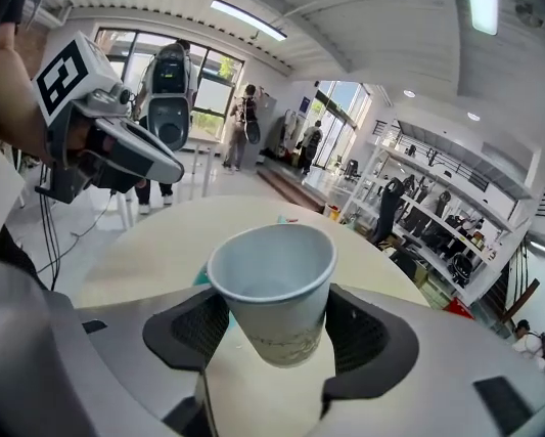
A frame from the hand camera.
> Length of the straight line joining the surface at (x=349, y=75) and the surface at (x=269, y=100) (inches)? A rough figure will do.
Best guess: 74 in.
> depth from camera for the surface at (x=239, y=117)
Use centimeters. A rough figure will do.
304 cm, roughly.
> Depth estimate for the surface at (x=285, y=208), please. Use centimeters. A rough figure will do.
Close to 68 cm.
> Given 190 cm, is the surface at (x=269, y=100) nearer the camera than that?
No
